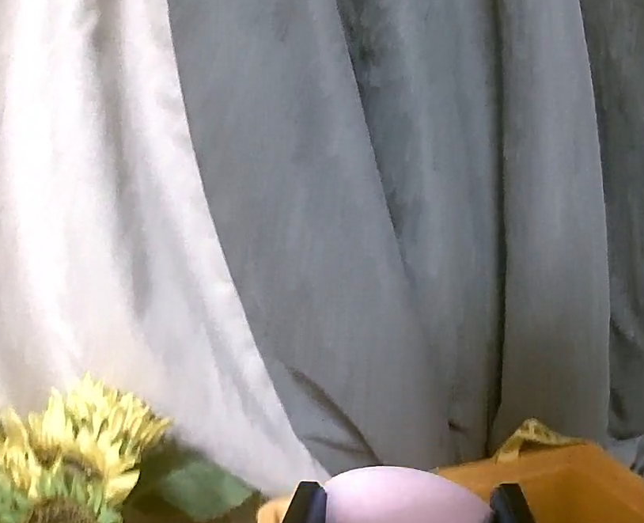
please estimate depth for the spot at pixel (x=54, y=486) The camera is 22.0 centimetres from the spot at pixel (x=54, y=486).
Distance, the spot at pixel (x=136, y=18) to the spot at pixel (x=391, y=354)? Around 40.2 centimetres, point to point.
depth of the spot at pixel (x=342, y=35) Around 34.6 centimetres.
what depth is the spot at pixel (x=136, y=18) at Roughly 41.2 centimetres.
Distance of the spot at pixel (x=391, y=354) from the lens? Somewhere near 38.2 centimetres.
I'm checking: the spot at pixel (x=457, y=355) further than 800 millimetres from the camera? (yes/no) No.
